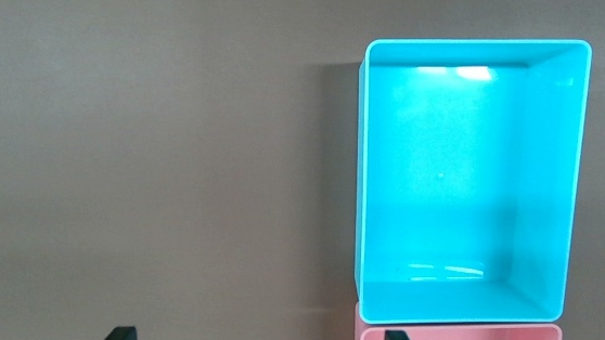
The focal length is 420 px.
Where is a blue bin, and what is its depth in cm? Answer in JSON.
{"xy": [471, 125], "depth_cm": 55.3}
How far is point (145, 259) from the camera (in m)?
0.579
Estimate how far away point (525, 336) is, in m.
0.560
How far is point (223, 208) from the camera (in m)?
0.568
